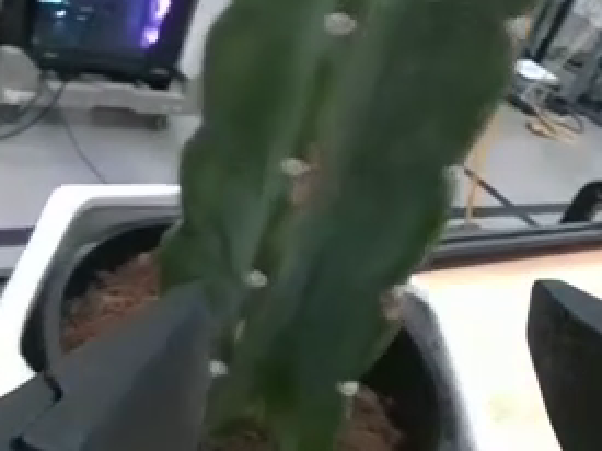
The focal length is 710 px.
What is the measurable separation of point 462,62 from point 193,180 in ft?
0.242

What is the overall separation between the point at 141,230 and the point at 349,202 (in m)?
0.100

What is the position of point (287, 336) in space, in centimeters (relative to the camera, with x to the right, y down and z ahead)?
(-0.3, 2.4, 15.8)

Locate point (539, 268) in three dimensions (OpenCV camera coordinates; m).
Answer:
(0.204, 0.036, 0.605)

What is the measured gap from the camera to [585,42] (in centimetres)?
454.0

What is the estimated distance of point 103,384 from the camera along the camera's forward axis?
0.072 metres

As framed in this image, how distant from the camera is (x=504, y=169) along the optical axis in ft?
10.748

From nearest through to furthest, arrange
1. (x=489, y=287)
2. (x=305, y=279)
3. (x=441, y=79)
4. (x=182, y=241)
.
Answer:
(x=441, y=79) < (x=305, y=279) < (x=182, y=241) < (x=489, y=287)

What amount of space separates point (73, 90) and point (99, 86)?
3.55 inches

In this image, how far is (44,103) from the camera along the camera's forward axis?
7.503ft

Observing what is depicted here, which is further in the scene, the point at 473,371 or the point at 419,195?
the point at 473,371

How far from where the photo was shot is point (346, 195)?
5.47 inches

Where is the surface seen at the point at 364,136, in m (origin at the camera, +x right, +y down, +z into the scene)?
(0.012, -0.017, 0.132)

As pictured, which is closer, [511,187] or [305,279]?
[305,279]

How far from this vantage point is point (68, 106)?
237.7 cm

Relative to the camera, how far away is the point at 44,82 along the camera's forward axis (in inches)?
88.74

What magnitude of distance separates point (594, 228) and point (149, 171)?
69.06 inches

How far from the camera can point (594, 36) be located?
14.724 ft

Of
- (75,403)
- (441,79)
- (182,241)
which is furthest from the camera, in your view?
(182,241)

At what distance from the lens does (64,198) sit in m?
0.209

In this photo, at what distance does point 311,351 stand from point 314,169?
0.046m

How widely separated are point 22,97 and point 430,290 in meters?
2.013

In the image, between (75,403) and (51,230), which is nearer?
(75,403)
